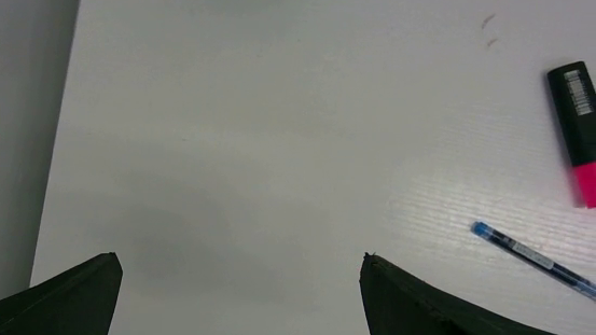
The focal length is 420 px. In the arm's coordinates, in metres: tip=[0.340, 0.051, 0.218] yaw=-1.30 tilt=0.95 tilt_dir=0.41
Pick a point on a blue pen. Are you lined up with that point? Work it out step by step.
Blue pen: at (542, 263)
Going straight down, the gripper lands at: (296, 247)
Offset right in the image ≈ 0.182 m
Offset up in the image ≈ -0.012 m
Image right, in the arm's axes = (cos(yaw), sin(yaw)) = (cos(-1.30), sin(-1.30)) = (0.267, -0.964)
Image up, in the arm's axes = (-sin(yaw), cos(yaw)) = (0.964, 0.267)
Move = offset right × image right + offset up × image up = 0.182 × (0.267, -0.964) + (-0.012) × (0.964, 0.267) = (0.037, -0.179) m
New position = tip + move = (0.340, 0.051) + (0.037, -0.179) = (0.377, -0.128) m
Length of the move = √(0.037² + (-0.179)²) = 0.183 m
Lined up (within 0.02 m)? 0.183 ≥ 0.02, so no
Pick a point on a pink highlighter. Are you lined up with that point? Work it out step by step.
Pink highlighter: at (570, 83)
Going straight down, the gripper lands at: (296, 247)
Offset right in the image ≈ 0.203 m
Offset up in the image ≈ 0.117 m
Image right, in the arm's axes = (cos(yaw), sin(yaw)) = (cos(-1.30), sin(-1.30)) = (0.267, -0.964)
Image up, in the arm's axes = (-sin(yaw), cos(yaw)) = (0.964, 0.267)
Move = offset right × image right + offset up × image up = 0.203 × (0.267, -0.964) + 0.117 × (0.964, 0.267) = (0.167, -0.164) m
New position = tip + move = (0.340, 0.051) + (0.167, -0.164) = (0.507, -0.113) m
Length of the move = √(0.167² + (-0.164)²) = 0.234 m
Lined up (within 0.02 m)? 0.234 ≥ 0.02, so no
